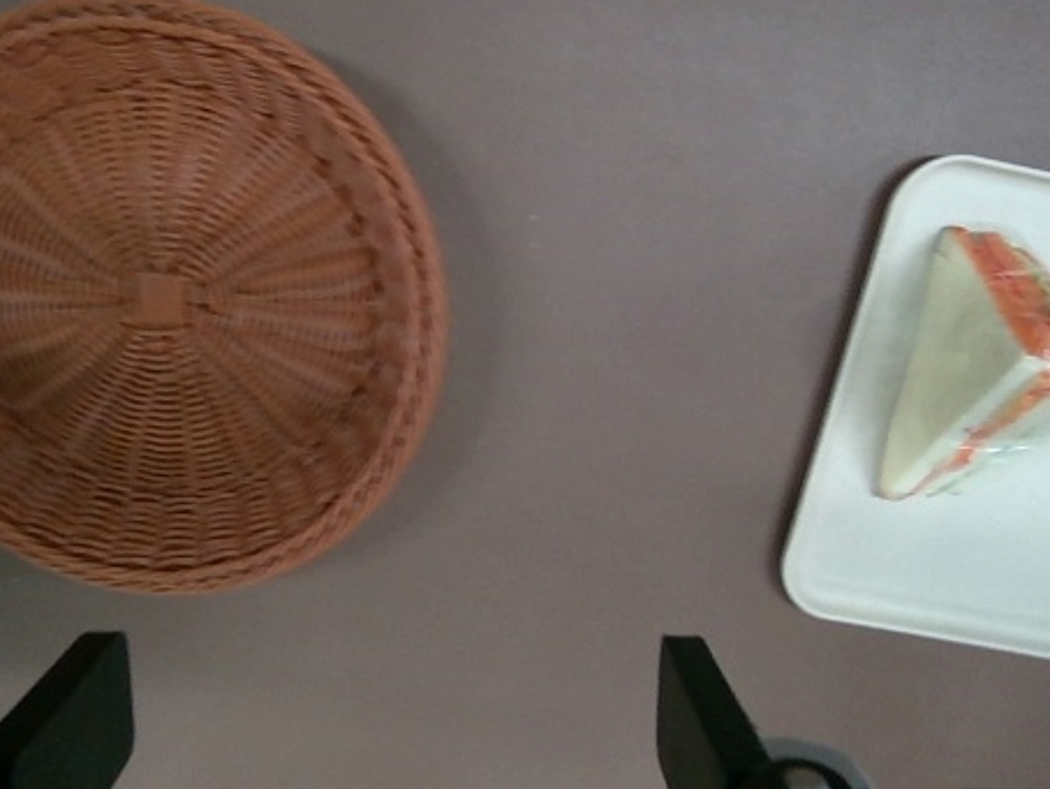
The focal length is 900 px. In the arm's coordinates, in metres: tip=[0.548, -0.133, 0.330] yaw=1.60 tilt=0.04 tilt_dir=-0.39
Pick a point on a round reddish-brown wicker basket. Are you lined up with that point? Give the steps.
Round reddish-brown wicker basket: at (139, 288)
Where the gripper would land: (449, 350)
Offset right in the image ~ -0.162 m
Offset up in the image ~ 0.028 m
Image right, in the arm's axes = (cos(yaw), sin(yaw)) = (cos(1.60), sin(1.60)) = (-0.029, 1.000)
Image up, in the arm's axes = (-sin(yaw), cos(yaw)) = (-1.000, -0.029)
Move = offset right * image right + offset up * image up = -0.162 * (-0.029, 1.000) + 0.028 * (-1.000, -0.029) = (-0.023, -0.163) m
Target = tip + move = (0.548, -0.133) + (-0.023, -0.163) = (0.525, -0.296) m
Distance to move = sqrt((-0.023)**2 + (-0.163)**2) = 0.165 m
Lined up (within 0.02 m)? 0.165 >= 0.02, so no
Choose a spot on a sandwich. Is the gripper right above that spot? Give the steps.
Sandwich: at (1000, 366)
Where the gripper would land: (449, 350)
Offset right in the image ~ 0.251 m
Offset up in the image ~ -0.005 m
Image right, in the arm's axes = (cos(yaw), sin(yaw)) = (cos(1.60), sin(1.60)) = (-0.029, 1.000)
Image up, in the arm's axes = (-sin(yaw), cos(yaw)) = (-1.000, -0.029)
Move = offset right * image right + offset up * image up = 0.251 * (-0.029, 1.000) + (-0.005) * (-1.000, -0.029) = (-0.002, 0.251) m
Target = tip + move = (0.548, -0.133) + (-0.002, 0.251) = (0.546, 0.118) m
Distance to move = sqrt((-0.002)**2 + 0.251**2) = 0.251 m
Lined up (within 0.02 m)? 0.251 >= 0.02, so no
